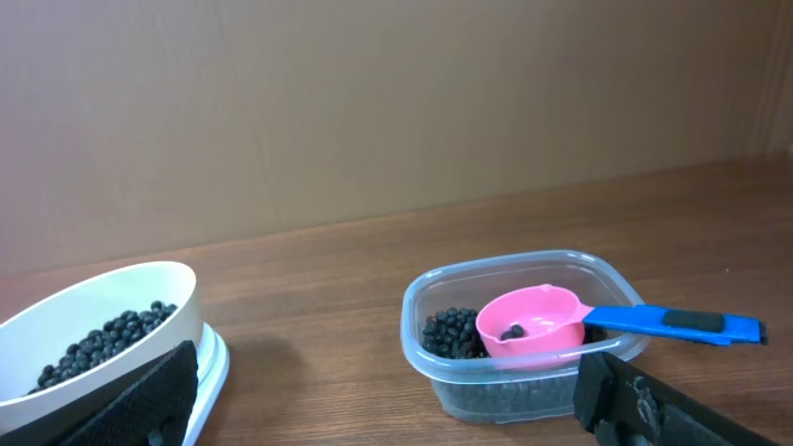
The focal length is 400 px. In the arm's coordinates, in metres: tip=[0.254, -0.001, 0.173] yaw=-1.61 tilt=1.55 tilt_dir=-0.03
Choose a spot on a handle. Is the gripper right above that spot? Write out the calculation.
Handle: pixel (716, 328)
Going straight down, the gripper lands: below the picture
Offset right in the picture ≈ 0.152 m
Offset up in the picture ≈ 0.093 m
Picture right, in the arm's axes = (cos(yaw), sin(yaw)) = (cos(-1.61), sin(-1.61)) = (-0.039, -0.999)
Picture up, in the arm's axes = (-sin(yaw), cos(yaw)) = (0.999, -0.039)
Move = offset right × picture right + offset up × picture up = 0.152 × (-0.039, -0.999) + 0.093 × (0.999, -0.039) = (0.087, -0.155) m
Target = tip + move = (0.254, -0.001) + (0.087, -0.155) = (0.341, -0.156) m
Length of the move = √(0.087² + (-0.155)²) = 0.178 m
Lined up (within 0.02 m)? 0.178 ≥ 0.02, so no
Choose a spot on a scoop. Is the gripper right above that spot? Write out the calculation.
Scoop: pixel (543, 307)
Going straight down, the gripper lands: below the picture
Offset right in the picture ≈ 0.092 m
Offset up in the picture ≈ 0.183 m
Picture right, in the arm's axes = (cos(yaw), sin(yaw)) = (cos(-1.61), sin(-1.61)) = (-0.039, -0.999)
Picture up, in the arm's axes = (-sin(yaw), cos(yaw)) = (0.999, -0.039)
Move = offset right × picture right + offset up × picture up = 0.092 × (-0.039, -0.999) + 0.183 × (0.999, -0.039) = (0.179, -0.099) m
Target = tip + move = (0.254, -0.001) + (0.179, -0.099) = (0.433, -0.100) m
Length of the move = √(0.179² + (-0.099)²) = 0.205 m
Lined up (within 0.02 m)? 0.205 ≥ 0.02, so no
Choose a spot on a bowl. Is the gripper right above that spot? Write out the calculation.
Bowl: pixel (56, 322)
Going straight down, the gripper lands: below the picture
Offset right in the picture ≈ -0.327 m
Offset up in the picture ≈ 0.209 m
Picture right, in the arm's axes = (cos(yaw), sin(yaw)) = (cos(-1.61), sin(-1.61)) = (-0.039, -0.999)
Picture up, in the arm's axes = (-sin(yaw), cos(yaw)) = (0.999, -0.039)
Move = offset right × picture right + offset up × picture up = -0.327 × (-0.039, -0.999) + 0.209 × (0.999, -0.039) = (0.222, 0.319) m
Target = tip + move = (0.254, -0.001) + (0.222, 0.319) = (0.476, 0.318) m
Length of the move = √(0.222² + 0.319²) = 0.389 m
Lined up (within 0.02 m)? 0.389 ≥ 0.02, so no
